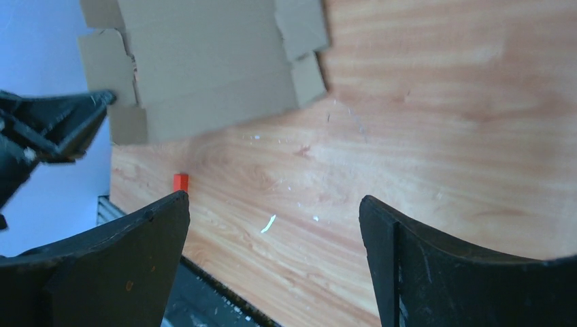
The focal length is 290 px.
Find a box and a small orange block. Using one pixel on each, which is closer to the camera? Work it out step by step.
Box: pixel (205, 64), depth ≈ 32.2 cm
Small orange block: pixel (181, 177), depth ≈ 46.5 cm
Depths: 32.2 < 46.5
Closer: box
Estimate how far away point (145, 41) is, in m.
0.326
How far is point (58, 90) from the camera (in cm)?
67.3
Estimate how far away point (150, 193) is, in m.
0.568
